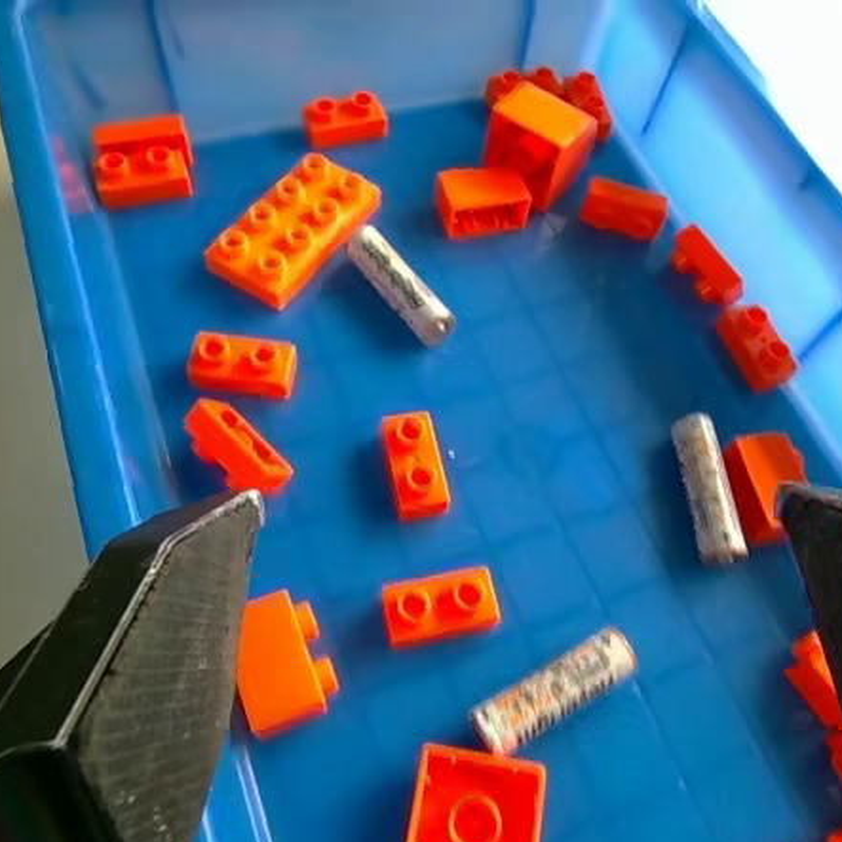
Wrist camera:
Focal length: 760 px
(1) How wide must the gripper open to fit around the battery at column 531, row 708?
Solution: Something like 13 millimeters.
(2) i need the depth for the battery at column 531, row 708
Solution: Maybe 188 millimeters.
